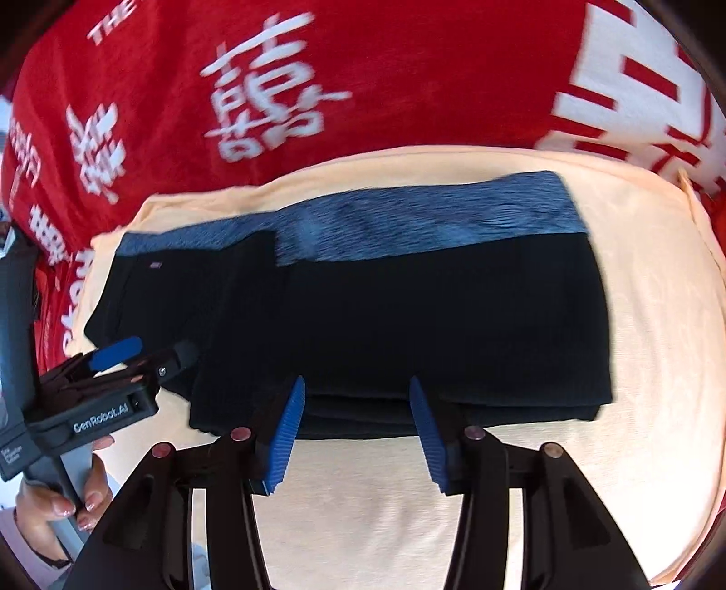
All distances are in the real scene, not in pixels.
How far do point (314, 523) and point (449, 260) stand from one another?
202 millimetres

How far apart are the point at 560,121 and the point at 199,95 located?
0.352m

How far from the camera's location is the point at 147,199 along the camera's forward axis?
1.080 ft

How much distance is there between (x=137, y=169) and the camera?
26.7 cm

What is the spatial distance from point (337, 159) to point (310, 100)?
0.235 ft

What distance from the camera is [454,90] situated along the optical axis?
0.160 metres

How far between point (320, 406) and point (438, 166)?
0.708ft

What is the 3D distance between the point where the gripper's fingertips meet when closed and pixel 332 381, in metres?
0.017

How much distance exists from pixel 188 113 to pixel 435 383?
1.152 feet

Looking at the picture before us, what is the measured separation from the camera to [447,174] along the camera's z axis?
21.5 cm

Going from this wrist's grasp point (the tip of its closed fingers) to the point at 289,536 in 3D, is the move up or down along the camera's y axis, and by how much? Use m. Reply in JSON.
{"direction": "down", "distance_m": 0.140}

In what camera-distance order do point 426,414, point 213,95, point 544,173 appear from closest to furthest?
point 426,414 < point 544,173 < point 213,95

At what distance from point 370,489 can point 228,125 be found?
1.138ft

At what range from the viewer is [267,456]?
0.223 feet

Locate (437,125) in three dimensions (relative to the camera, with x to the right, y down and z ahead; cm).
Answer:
(7.0, -16.0, 19.8)

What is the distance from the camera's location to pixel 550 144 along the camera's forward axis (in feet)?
0.591

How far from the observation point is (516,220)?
0.142m

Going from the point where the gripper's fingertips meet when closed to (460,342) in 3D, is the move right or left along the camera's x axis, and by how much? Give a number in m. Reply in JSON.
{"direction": "right", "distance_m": 0.050}

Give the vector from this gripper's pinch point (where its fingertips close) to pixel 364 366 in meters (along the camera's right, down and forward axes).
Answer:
(0.002, -0.007, 0.010)

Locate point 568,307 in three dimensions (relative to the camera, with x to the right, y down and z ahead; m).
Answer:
(0.118, 0.000, 0.122)

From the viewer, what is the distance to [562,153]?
0.181 meters

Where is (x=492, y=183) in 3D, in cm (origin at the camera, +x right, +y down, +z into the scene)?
(8.8, -8.1, 15.3)

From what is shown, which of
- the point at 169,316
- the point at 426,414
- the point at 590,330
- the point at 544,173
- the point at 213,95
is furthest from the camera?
the point at 169,316

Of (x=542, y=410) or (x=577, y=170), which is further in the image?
(x=577, y=170)

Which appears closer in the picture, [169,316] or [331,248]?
[331,248]

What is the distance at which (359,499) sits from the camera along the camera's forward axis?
0.155 metres

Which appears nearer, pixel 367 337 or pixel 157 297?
pixel 367 337
